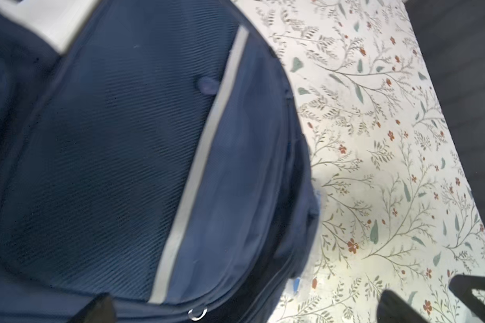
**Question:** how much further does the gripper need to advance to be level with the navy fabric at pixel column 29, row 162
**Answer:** Around 6.8cm

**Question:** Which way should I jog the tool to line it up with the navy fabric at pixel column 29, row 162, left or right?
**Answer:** Left

